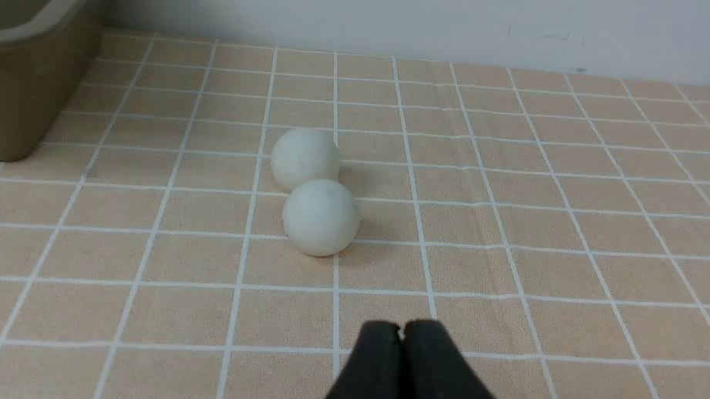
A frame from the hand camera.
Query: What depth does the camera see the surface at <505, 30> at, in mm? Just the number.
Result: 569
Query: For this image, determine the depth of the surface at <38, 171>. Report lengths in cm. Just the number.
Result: 41
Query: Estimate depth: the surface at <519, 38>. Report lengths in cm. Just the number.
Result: 57
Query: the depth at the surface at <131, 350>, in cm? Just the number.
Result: 31
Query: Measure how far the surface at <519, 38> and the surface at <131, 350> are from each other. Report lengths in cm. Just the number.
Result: 40
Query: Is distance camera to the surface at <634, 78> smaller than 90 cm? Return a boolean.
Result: true
